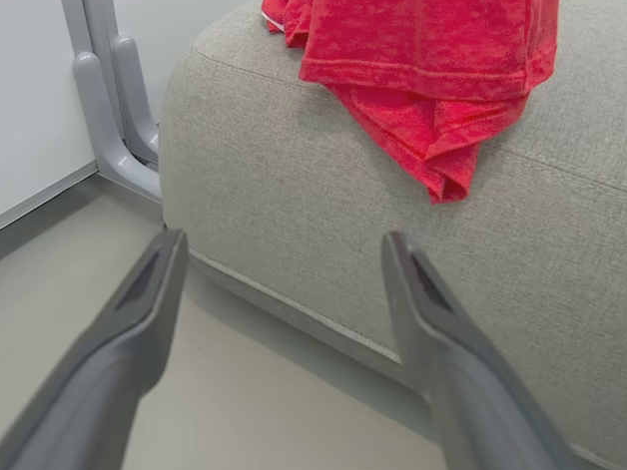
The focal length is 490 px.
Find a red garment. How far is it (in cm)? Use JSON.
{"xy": [417, 14], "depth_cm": 33.0}
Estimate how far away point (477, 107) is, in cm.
32.6
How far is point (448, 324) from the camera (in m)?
0.096
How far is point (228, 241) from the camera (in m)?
0.503
